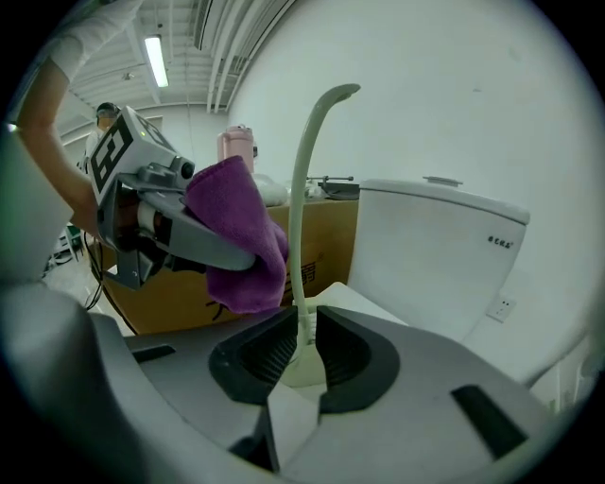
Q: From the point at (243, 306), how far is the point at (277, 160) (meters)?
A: The distance of the point at (243, 306) from the point at (277, 160) is about 1.263 m.
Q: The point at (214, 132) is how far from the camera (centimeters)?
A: The depth of the point at (214, 132) is 267.7 cm.
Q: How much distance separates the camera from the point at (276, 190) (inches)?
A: The point at (276, 190) appears at a camera distance of 13.6 in.
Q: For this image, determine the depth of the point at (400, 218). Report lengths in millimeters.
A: The distance from the camera to the point at (400, 218) is 268 mm.
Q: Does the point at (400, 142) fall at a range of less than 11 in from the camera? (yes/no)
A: No
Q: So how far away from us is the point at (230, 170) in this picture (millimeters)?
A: The point at (230, 170) is at a depth of 73 mm.
